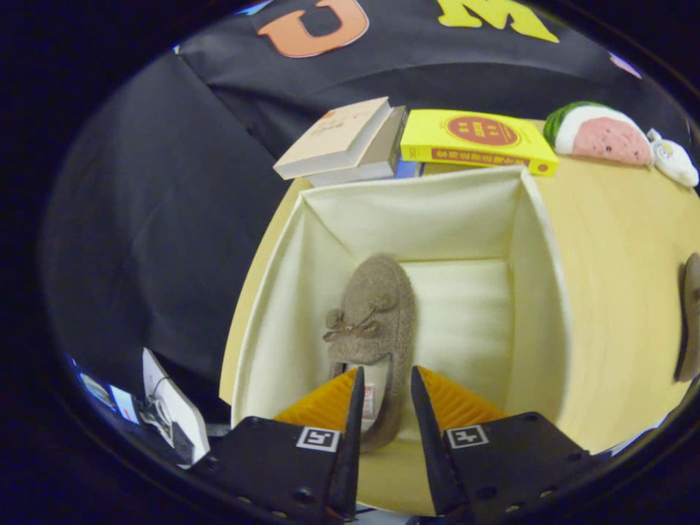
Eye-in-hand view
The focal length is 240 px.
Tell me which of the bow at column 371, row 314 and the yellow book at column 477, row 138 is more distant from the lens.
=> the yellow book
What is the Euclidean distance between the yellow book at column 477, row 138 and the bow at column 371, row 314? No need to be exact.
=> 354 millimetres
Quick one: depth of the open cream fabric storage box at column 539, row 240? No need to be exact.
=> 103 millimetres
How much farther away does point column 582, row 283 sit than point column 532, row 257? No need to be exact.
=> 55 millimetres
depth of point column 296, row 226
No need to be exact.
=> 185 millimetres
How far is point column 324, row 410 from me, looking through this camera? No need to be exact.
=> 90 millimetres
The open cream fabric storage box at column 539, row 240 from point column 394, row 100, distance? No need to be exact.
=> 678 millimetres
